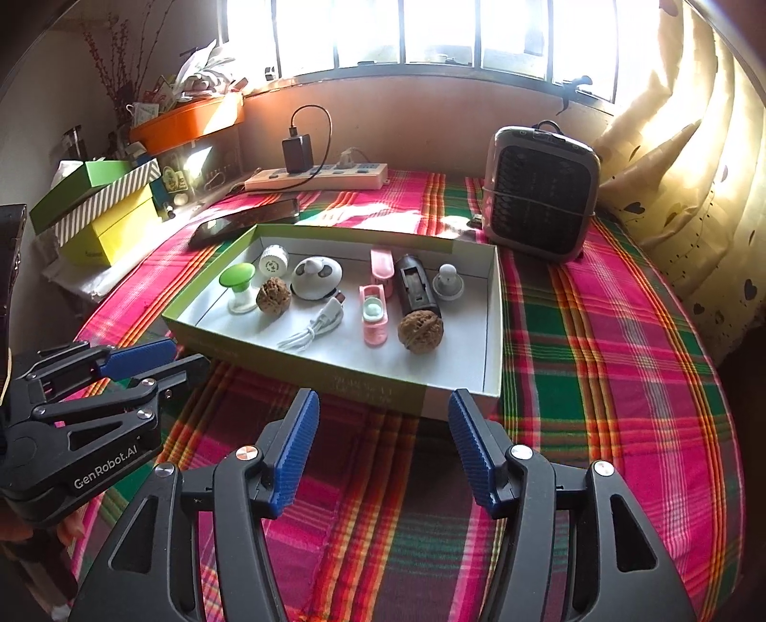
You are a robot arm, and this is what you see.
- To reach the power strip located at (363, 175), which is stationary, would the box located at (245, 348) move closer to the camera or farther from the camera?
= farther
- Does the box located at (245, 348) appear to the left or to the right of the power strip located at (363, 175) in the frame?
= left
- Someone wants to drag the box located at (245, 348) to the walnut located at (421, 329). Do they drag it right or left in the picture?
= right
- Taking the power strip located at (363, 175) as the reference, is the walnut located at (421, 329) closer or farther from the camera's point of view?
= closer
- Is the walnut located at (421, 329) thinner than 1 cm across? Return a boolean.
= False
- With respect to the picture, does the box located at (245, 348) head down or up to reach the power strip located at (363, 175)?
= up
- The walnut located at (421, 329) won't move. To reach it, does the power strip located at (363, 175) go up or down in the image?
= down
